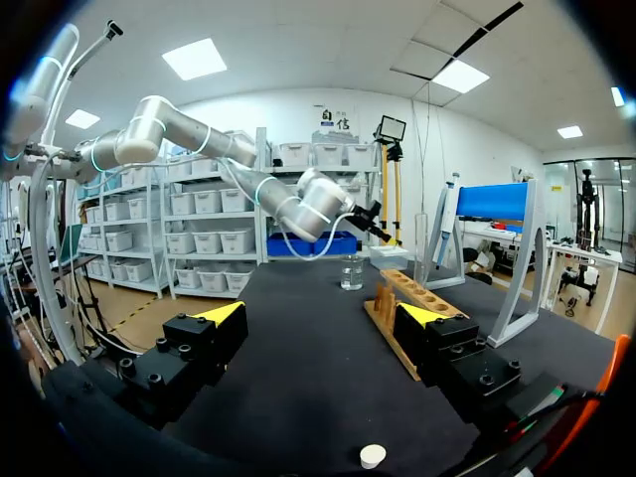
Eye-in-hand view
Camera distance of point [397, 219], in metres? About 2.167 metres
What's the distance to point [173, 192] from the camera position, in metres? About 2.143 metres
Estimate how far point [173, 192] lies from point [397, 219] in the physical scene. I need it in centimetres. About 273.4 centimetres
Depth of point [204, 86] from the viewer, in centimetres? About 190.5 centimetres
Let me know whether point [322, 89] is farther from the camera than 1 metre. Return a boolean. True
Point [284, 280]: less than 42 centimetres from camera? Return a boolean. False
